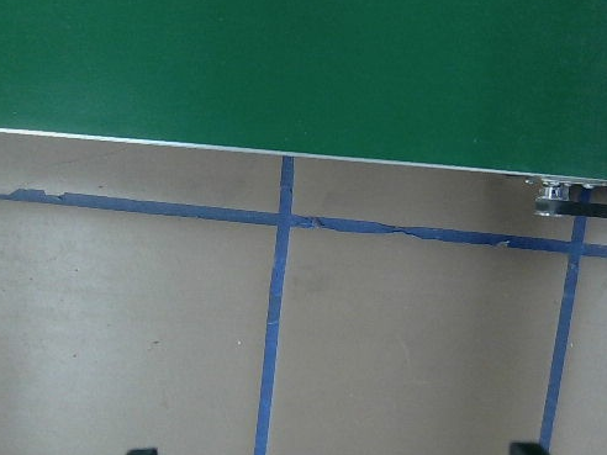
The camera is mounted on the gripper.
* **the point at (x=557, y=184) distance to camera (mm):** 402
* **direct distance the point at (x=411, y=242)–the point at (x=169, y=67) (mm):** 225
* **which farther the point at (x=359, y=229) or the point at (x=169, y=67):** point at (x=359, y=229)
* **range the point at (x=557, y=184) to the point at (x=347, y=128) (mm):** 154
